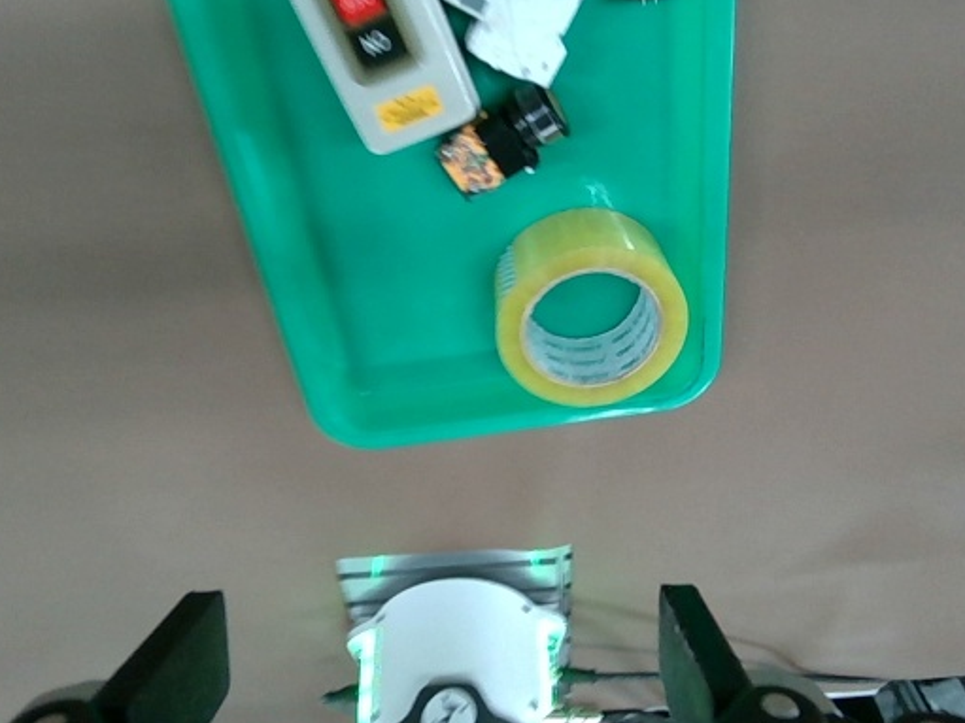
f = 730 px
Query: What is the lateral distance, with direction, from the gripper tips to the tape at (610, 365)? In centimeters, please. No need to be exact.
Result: right: 8
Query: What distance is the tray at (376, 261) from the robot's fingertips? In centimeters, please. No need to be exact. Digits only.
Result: 30
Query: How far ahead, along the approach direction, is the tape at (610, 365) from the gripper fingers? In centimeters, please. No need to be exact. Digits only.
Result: 29
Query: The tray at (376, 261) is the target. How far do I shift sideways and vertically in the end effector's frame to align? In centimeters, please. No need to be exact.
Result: left: 6, up: 8
